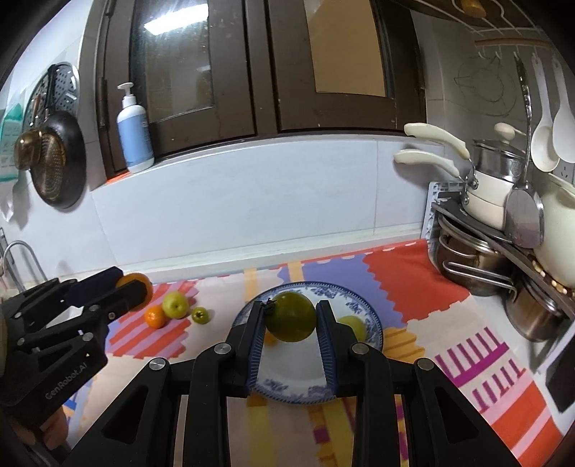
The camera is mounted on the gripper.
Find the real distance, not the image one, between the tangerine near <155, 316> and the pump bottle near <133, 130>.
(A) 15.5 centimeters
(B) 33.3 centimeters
(B) 33.3 centimeters
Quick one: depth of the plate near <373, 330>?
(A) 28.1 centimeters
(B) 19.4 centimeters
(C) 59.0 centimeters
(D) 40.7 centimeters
(A) 28.1 centimeters
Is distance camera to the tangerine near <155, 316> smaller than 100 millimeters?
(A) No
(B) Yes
(A) No
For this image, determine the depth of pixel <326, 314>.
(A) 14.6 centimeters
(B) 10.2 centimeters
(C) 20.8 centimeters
(B) 10.2 centimeters
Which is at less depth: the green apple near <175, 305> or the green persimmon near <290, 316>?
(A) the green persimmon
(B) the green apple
(A) the green persimmon
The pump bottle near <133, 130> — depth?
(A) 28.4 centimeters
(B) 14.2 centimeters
(A) 28.4 centimeters
